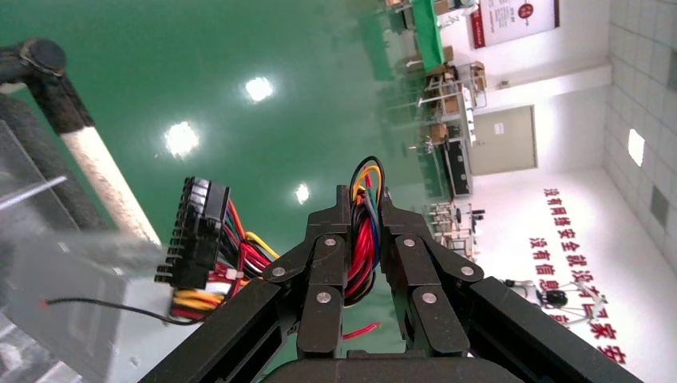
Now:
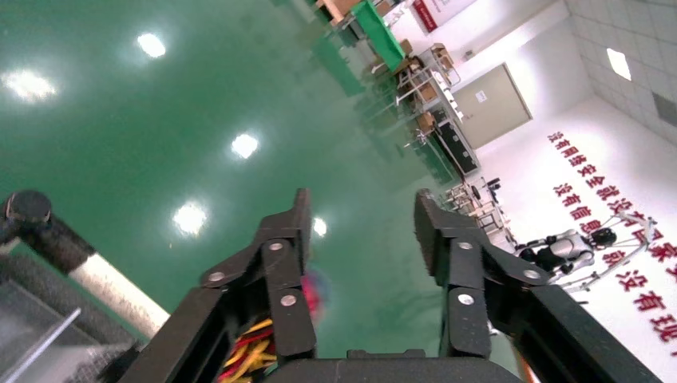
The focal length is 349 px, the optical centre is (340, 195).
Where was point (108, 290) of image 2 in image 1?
[94, 164]
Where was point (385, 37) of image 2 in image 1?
[432, 36]
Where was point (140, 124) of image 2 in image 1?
[166, 28]
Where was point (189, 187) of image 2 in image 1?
[194, 107]
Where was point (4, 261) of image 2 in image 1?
[2, 100]
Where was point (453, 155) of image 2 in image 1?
[452, 173]
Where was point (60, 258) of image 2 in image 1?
[58, 117]
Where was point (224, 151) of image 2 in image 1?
[239, 86]
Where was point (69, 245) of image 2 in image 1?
[71, 108]
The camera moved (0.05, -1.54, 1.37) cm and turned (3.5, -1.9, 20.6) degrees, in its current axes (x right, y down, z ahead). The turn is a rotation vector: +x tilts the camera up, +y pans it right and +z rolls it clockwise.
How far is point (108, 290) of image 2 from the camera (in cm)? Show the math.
Match in image 1: (94, 164)
Lens distortion: small
Corrected for the turn = (94, 164) rotated by (-3.5, 1.9, -20.6) degrees = (118, 270)
Disparity in y = 270 − 290 = -20 px
Pixels from centre = 270 − 195 = 75 px
Depth = (focal length × move down − pixels from centre × move ahead) / disparity = (349 × (-1.54) − 75 × 1.37) / (-20) = (-537.46 − 102.75) / (-20) = -640.21 / (-20) = 32.0 cm
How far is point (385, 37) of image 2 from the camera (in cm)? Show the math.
Match in image 1: (432, 36)
Lens distortion: small
Corrected for the turn = (432, 36) rotated by (-3.5, 1.9, -20.6) degrees = (384, 36)
Disparity in x = 384 − 385 = -1 px, too small to triangulate
Estimated depth ≈ 536.5 cm
